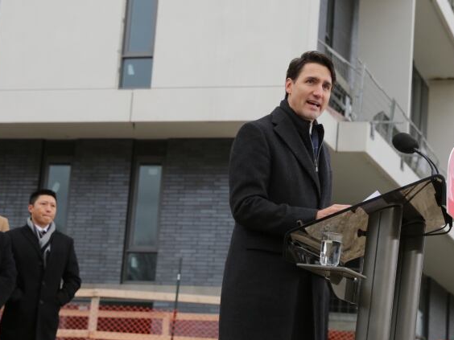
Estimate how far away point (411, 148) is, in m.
4.46
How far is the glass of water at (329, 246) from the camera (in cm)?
384.6
